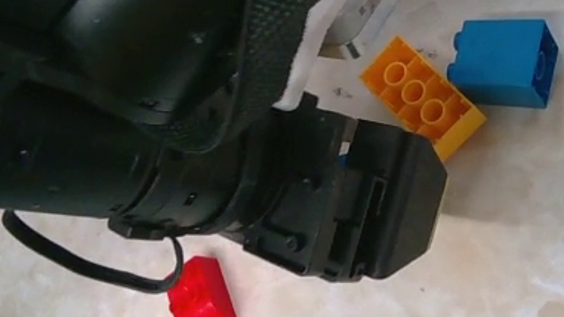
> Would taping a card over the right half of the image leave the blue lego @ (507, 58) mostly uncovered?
no
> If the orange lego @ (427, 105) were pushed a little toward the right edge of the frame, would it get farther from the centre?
yes
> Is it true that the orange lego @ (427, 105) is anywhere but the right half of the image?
no
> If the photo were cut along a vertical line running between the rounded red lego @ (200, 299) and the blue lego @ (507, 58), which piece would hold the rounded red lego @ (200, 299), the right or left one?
left
